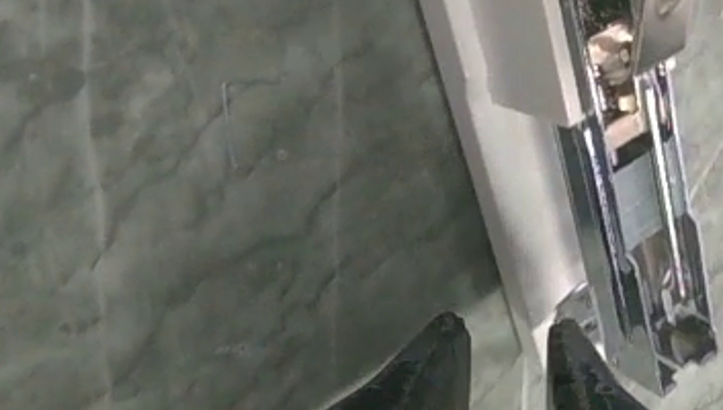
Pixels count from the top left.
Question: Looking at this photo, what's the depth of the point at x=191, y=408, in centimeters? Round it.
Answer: 14 cm.

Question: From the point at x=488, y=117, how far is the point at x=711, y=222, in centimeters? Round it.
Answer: 7 cm.

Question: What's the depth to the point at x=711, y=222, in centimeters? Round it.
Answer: 18 cm.

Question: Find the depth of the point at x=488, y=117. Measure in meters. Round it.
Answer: 0.14 m.

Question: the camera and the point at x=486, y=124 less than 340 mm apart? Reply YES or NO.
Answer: YES.

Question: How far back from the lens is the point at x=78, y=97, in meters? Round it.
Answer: 0.12 m.

